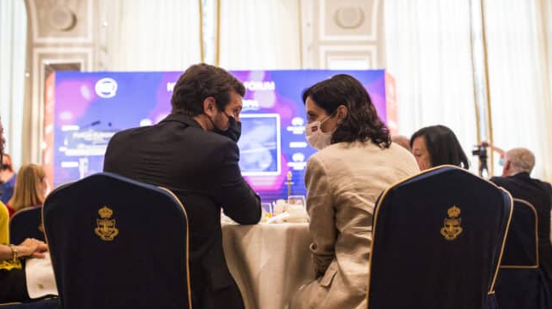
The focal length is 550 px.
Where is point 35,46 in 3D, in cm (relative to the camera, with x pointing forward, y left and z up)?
(747, 325, 146)

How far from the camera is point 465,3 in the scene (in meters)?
7.76

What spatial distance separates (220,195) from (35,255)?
80 cm

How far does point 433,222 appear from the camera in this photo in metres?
1.32

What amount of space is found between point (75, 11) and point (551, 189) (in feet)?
21.3

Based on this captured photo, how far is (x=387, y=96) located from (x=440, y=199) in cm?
501

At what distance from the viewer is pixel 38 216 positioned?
2293mm

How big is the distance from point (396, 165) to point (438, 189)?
324 mm

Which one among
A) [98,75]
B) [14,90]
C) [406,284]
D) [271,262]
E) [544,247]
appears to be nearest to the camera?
[406,284]

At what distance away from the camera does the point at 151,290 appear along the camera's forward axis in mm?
1386

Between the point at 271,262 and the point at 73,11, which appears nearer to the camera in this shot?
the point at 271,262

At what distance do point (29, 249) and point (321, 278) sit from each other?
101 cm

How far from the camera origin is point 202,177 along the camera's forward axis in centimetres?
153

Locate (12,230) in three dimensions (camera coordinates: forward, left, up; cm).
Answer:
(227, 108, -31)

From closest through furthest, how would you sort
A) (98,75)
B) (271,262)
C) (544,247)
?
(271,262) < (544,247) < (98,75)

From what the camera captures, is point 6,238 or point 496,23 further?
point 496,23

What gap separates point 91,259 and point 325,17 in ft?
22.1

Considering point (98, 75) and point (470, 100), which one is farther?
point (470, 100)

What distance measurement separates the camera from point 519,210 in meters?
2.91

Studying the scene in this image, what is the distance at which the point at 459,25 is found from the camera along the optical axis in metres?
7.65

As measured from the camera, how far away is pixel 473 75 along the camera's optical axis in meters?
7.55

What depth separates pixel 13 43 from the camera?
733cm

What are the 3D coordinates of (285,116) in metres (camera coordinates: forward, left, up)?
(6.02, -0.11, 0.41)
